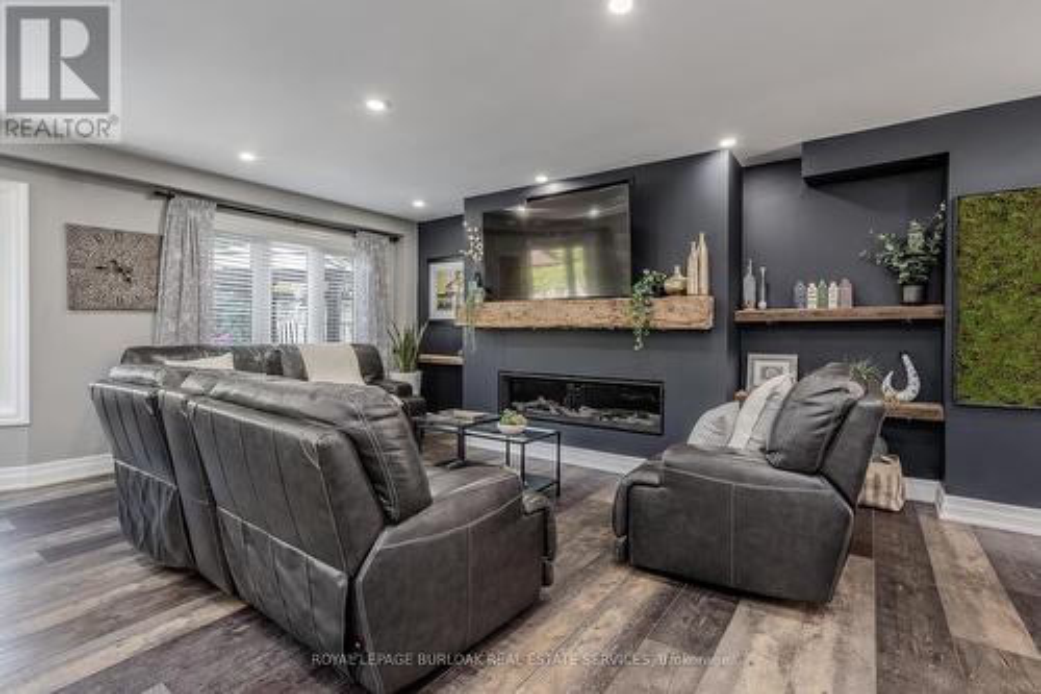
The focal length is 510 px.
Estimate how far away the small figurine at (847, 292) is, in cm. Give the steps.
Edges: (846, 278), (846, 308)
Real size ≈ 22.9 cm
Apparent size = 308 - 278 = 30 px
Distance from the camera = focal length · real size / apparent size = 510 · 22.9 / 30 = 389.3 cm
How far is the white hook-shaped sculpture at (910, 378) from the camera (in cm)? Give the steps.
Edges: (903, 352), (902, 401)
Real size ≈ 35.0 cm
Apparent size = √((903 - 902)² + (401 - 352)²) = 49 px
Distance from the camera = focal length · real size / apparent size = 510 · 35.0 / 49 = 364.3 cm
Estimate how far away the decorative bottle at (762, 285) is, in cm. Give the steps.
Edges: (762, 265), (762, 309)
Real size ≈ 36.9 cm
Apparent size = 309 - 265 = 44 px
Distance from the camera = focal length · real size / apparent size = 510 · 36.9 / 44 = 427.7 cm
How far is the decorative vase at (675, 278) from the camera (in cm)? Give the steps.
Edges: (676, 264), (676, 295)
Real size ≈ 25.5 cm
Apparent size = 295 - 264 = 31 px
Distance from the camera = focal length · real size / apparent size = 510 · 25.5 / 31 = 419.5 cm
